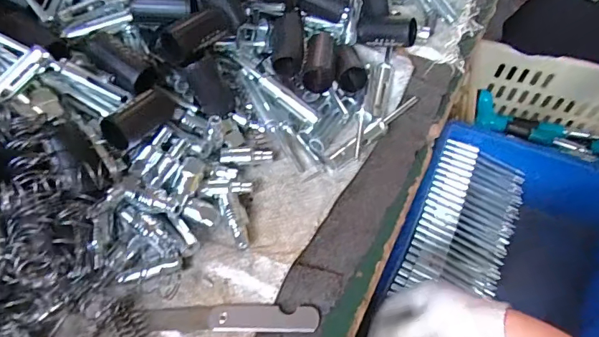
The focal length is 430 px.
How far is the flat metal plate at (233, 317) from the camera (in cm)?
35.2
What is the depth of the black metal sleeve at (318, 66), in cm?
45.7
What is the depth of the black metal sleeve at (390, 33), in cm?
49.4
